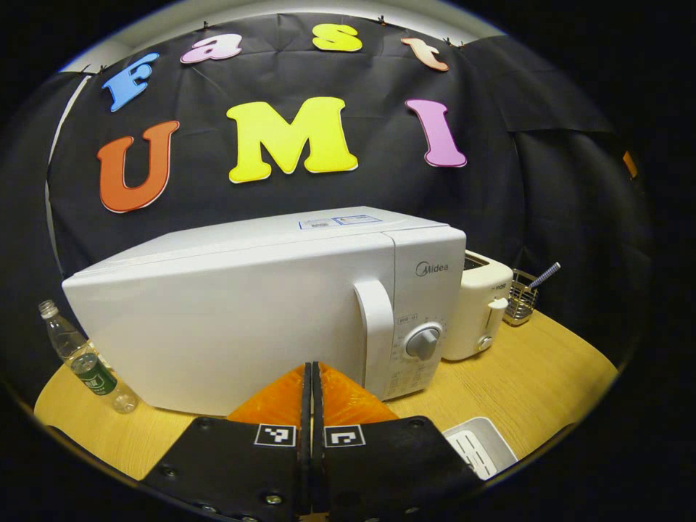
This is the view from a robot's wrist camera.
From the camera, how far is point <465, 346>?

11.9 in

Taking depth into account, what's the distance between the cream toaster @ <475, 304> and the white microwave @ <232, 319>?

11.3 in

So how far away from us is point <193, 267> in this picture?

5.2 in

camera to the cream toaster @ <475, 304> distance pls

10.8 in

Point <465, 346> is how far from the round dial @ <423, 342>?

6.4 in

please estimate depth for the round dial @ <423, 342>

7.8 in

